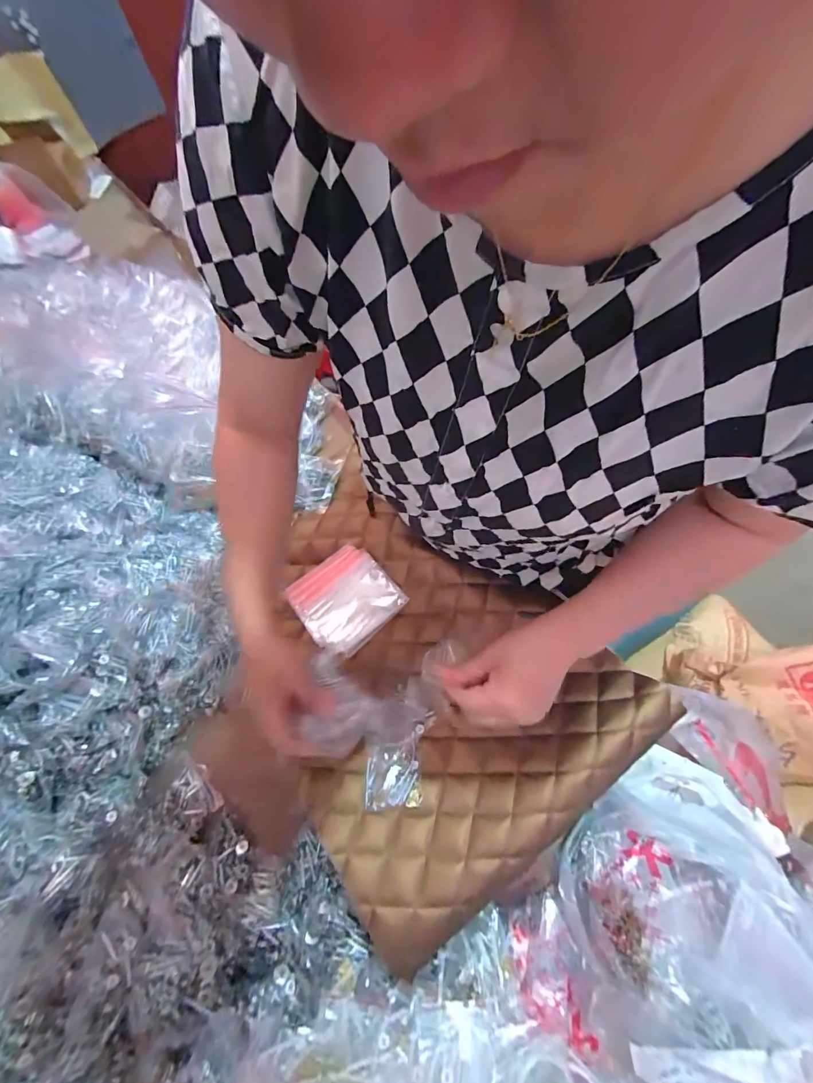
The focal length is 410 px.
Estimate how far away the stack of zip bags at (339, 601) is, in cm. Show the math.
Opposite edges: (306, 631), (381, 567)
Physical span ~ 14.2 cm
Apparent span = sqrt((381 - 306)**2 + (631 - 567)**2) = 99 px
Distance from the camera = focal length * physical span / apparent span = 410 * 14.2 / 99 = 58.8 cm
